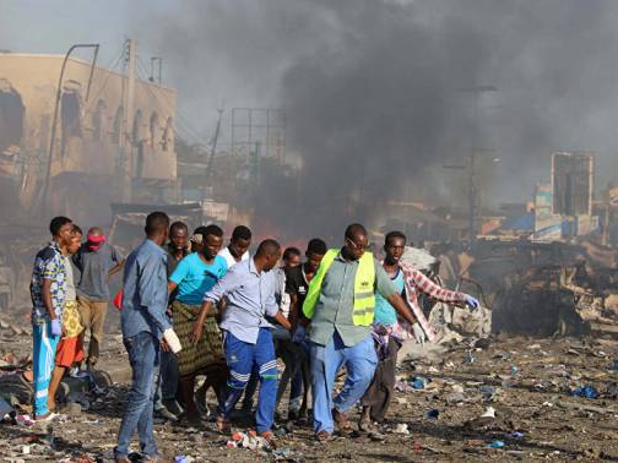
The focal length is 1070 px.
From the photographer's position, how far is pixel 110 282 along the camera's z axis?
82.9 feet

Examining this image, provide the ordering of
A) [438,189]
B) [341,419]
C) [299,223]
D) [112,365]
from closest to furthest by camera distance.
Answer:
[341,419], [112,365], [299,223], [438,189]

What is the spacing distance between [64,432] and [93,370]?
2.81 m

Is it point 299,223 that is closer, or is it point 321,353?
point 321,353

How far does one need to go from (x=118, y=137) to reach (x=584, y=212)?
21340 mm

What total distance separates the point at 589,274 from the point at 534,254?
302 inches

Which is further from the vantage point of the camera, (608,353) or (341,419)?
(608,353)

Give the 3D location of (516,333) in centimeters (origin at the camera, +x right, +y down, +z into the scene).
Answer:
(394, 194, 2025)

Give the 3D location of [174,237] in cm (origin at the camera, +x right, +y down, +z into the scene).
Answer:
(-112, 5, 904)

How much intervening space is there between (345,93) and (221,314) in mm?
35973

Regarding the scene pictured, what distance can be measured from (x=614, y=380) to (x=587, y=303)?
774 cm

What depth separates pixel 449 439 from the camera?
8166mm

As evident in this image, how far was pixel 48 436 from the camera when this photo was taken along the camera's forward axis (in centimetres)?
756

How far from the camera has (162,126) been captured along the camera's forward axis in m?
54.7

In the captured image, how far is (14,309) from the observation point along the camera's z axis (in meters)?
23.7

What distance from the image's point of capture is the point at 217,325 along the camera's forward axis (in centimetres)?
813

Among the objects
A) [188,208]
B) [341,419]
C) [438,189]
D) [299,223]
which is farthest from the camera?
[438,189]

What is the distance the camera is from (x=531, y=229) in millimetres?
45976

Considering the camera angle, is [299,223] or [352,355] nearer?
[352,355]

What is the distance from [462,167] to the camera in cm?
4295

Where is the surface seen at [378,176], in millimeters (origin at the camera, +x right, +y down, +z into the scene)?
(2714, -2137, 41999)

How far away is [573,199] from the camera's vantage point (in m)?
47.1

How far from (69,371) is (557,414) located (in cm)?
446
